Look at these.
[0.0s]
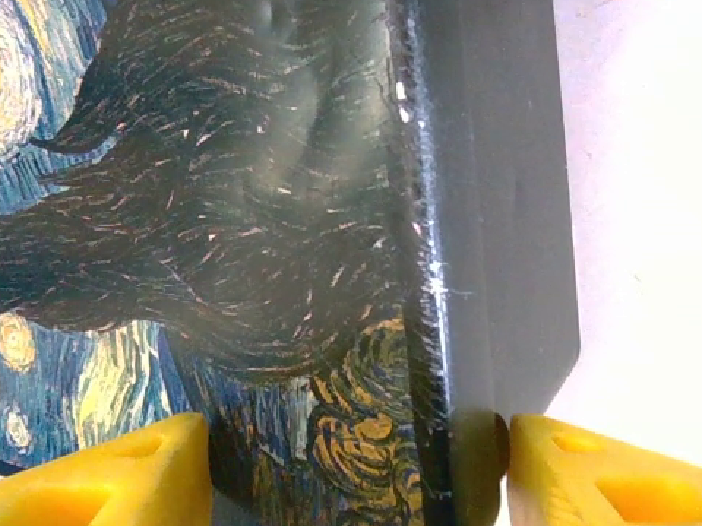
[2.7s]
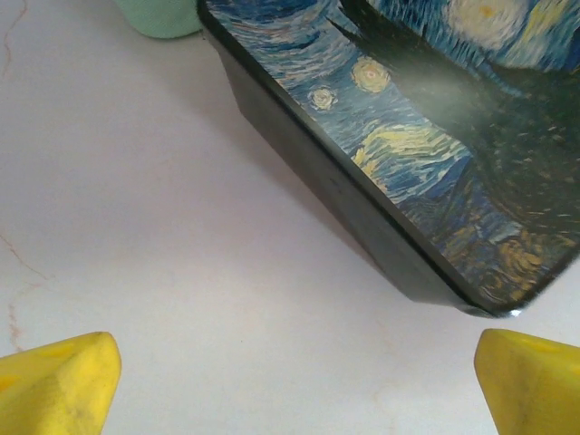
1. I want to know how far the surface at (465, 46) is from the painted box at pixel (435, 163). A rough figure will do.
Going straight from the surface at (465, 46) to the painted box at pixel (435, 163) covers 52 millimetres.
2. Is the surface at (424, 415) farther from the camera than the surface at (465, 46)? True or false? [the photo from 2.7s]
true
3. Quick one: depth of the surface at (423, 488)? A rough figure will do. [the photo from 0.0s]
From the lens, the surface at (423, 488) is about 76 millimetres away.
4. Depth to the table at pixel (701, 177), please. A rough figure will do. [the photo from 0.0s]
The table at pixel (701, 177) has a depth from the camera of 122 millimetres.
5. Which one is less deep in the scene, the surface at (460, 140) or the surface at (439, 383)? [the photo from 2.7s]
Of the surface at (439, 383) and the surface at (460, 140), the one nearer the lens is the surface at (460, 140).
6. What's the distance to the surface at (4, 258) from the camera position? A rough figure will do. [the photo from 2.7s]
The depth of the surface at (4, 258) is 220 millimetres.
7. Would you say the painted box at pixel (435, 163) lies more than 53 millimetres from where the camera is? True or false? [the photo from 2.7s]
true
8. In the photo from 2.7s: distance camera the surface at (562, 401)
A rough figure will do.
Relative to the camera, the surface at (562, 401) sits at a depth of 65 millimetres.
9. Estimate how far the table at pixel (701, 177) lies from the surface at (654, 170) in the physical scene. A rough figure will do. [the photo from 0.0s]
Taking depth into account, the surface at (654, 170) and the table at pixel (701, 177) are 9 millimetres apart.
